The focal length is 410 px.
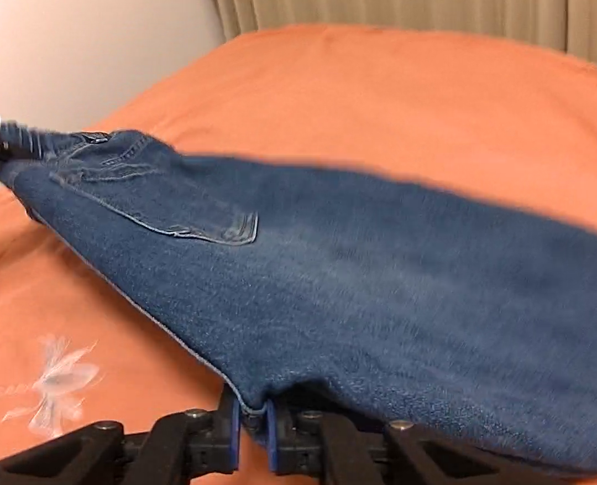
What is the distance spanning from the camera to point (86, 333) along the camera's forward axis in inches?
10.32

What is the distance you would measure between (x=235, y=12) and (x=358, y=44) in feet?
3.118

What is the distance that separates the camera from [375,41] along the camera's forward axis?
769 mm

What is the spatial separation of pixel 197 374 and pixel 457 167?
308mm

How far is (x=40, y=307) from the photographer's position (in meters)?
0.291

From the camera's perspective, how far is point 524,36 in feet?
3.821

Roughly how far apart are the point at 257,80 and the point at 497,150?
1.280ft

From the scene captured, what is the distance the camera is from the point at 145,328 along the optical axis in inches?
10.28

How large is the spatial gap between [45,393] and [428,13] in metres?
1.524

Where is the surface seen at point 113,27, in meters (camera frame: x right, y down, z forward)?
(-0.564, -0.710, 1.085)

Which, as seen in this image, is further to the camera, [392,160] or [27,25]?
[27,25]

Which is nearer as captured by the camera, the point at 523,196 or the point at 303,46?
the point at 523,196

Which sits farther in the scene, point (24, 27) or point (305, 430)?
point (24, 27)

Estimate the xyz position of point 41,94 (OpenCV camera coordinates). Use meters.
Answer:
(-0.691, -0.440, 0.924)

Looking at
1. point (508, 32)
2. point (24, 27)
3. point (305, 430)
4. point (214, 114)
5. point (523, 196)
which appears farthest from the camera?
point (508, 32)

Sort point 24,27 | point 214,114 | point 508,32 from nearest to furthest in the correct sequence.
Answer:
point 214,114
point 24,27
point 508,32

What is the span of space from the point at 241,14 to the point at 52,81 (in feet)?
2.699

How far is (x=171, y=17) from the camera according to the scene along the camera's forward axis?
4.261 ft

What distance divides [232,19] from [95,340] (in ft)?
5.155

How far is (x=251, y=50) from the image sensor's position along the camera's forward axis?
77.8 centimetres

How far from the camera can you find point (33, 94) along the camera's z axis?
2.950 ft

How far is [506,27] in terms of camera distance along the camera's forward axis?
3.852 ft

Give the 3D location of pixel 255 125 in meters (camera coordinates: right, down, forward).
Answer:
(-0.050, -0.145, 0.490)
